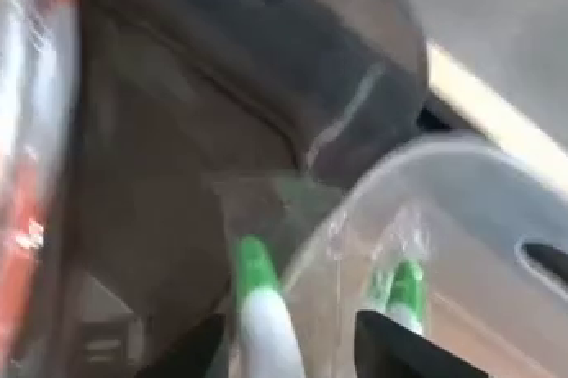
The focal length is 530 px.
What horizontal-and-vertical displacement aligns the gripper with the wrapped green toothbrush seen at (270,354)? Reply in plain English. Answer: The lateral and vertical move bringing the gripper in line with the wrapped green toothbrush seen at (270,354) is 5 mm left and 1 mm down.
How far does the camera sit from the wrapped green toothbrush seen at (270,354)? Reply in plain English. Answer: The depth of the wrapped green toothbrush seen at (270,354) is 103 mm.
